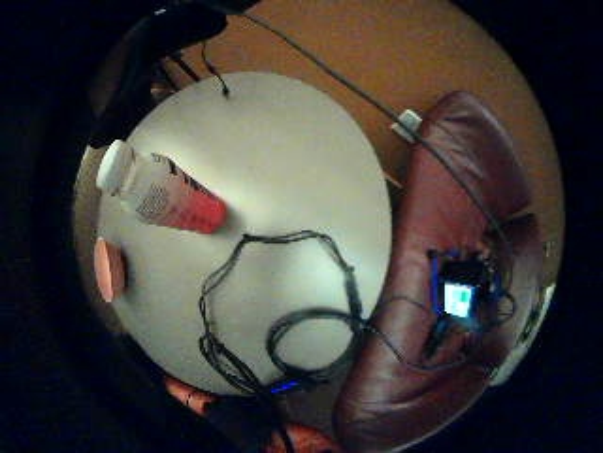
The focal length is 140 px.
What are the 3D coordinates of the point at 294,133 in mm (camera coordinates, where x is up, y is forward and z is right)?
(172, 260, -22)

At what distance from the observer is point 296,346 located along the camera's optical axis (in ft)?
0.621

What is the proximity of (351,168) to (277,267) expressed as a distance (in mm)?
219

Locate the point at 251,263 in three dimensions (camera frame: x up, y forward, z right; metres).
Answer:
(-0.071, 0.211, -0.086)

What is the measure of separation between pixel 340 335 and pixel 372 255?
152mm

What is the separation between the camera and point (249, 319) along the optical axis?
0.192m

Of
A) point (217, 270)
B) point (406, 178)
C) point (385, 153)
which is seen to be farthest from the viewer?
point (385, 153)

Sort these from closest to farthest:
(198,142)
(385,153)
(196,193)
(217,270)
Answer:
(196,193)
(217,270)
(198,142)
(385,153)

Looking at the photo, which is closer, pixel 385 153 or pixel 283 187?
pixel 283 187

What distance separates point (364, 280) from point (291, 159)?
0.250 m

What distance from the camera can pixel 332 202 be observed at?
0.786 ft

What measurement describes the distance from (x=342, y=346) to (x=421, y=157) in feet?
1.459

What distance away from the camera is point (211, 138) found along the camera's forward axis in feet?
0.785

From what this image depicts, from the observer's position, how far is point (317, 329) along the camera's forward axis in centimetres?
19.9

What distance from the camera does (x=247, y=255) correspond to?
0.212 m

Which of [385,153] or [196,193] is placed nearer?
[196,193]

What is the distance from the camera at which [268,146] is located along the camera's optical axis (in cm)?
24.8

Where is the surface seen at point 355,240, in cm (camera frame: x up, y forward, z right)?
(-3.8, 23.2, 8.3)

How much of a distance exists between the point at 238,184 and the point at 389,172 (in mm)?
777

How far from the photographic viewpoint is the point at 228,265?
204mm

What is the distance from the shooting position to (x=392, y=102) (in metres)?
0.363

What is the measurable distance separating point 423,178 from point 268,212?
13.33 inches
